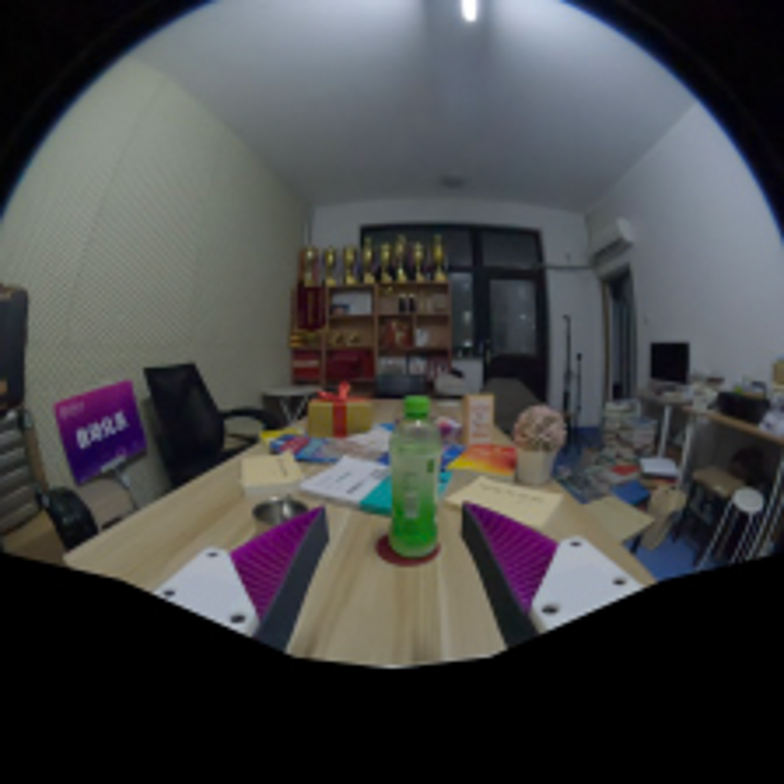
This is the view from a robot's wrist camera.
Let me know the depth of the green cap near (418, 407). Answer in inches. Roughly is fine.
14in
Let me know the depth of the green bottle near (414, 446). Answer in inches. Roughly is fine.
13in
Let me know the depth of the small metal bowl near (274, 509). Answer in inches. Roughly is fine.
15in
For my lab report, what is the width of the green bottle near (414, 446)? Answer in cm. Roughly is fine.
5cm
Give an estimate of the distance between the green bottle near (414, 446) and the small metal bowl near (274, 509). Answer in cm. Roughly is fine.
23cm
